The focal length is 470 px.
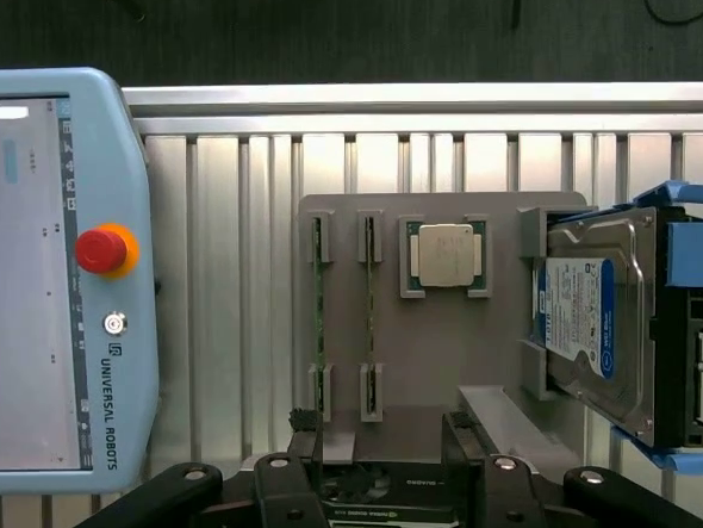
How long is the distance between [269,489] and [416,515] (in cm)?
21.4

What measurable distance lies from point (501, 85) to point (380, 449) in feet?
0.93

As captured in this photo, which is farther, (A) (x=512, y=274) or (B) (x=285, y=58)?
(B) (x=285, y=58)

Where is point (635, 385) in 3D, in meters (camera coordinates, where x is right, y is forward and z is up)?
(0.125, 0.200, -0.053)

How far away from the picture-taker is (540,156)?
0.34 metres

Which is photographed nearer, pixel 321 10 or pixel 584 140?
pixel 584 140

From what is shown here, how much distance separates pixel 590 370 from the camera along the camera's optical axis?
0.24 meters

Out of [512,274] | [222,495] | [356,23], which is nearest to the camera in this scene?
[222,495]

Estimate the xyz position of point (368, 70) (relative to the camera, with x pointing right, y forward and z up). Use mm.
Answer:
(45, 1215, 496)

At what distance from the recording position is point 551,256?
295 millimetres

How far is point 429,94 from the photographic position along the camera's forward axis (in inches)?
13.65

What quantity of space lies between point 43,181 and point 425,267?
10.57 inches

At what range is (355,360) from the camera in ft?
1.12

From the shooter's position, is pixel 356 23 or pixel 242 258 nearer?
pixel 242 258

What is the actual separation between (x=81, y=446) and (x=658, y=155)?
0.47 m

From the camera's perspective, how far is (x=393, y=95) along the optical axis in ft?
1.14

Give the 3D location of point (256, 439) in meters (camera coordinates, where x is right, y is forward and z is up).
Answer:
(-0.071, 0.352, -0.133)

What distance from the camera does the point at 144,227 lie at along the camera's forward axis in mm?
320

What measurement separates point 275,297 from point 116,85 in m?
0.18

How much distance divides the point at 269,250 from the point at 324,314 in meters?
0.06

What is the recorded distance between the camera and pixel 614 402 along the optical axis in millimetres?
217

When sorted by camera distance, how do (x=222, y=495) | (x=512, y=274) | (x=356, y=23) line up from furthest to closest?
(x=356, y=23), (x=512, y=274), (x=222, y=495)

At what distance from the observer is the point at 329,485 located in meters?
0.29
